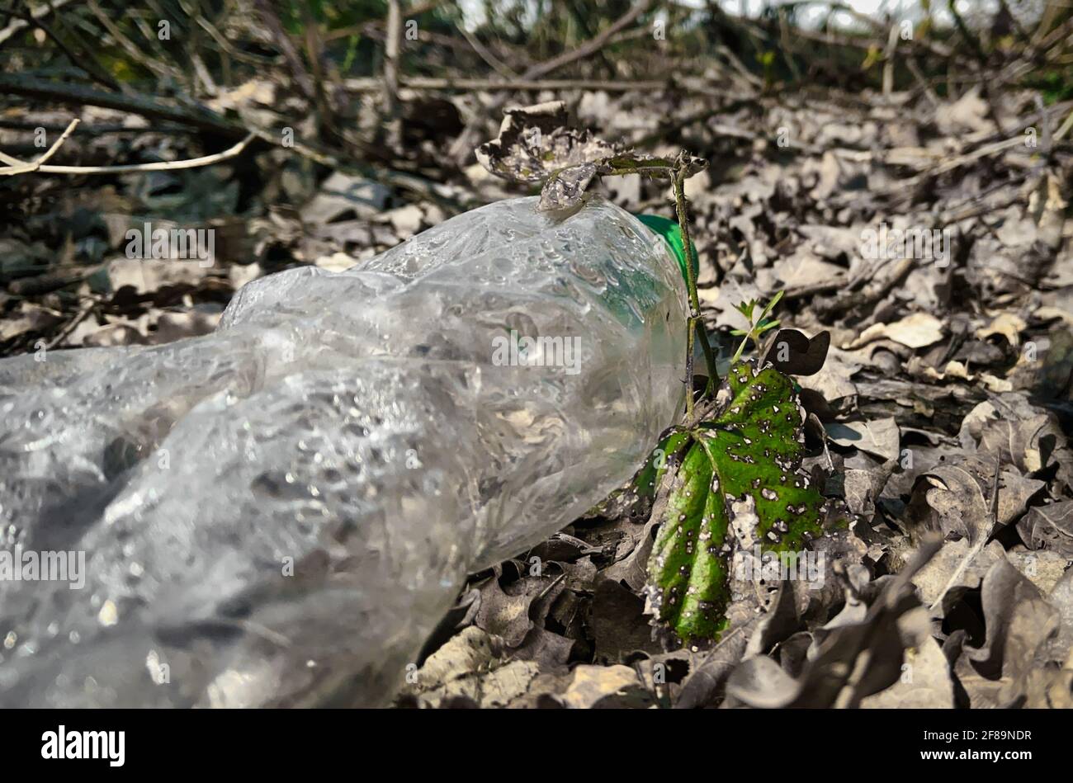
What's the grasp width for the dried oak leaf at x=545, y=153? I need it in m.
0.029
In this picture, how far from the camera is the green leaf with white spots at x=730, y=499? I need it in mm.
223
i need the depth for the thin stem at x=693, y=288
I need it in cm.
25.5
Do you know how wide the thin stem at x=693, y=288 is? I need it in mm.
2
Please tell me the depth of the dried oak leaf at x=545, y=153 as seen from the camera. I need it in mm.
287
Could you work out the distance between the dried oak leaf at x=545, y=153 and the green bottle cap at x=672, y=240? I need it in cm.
4.5
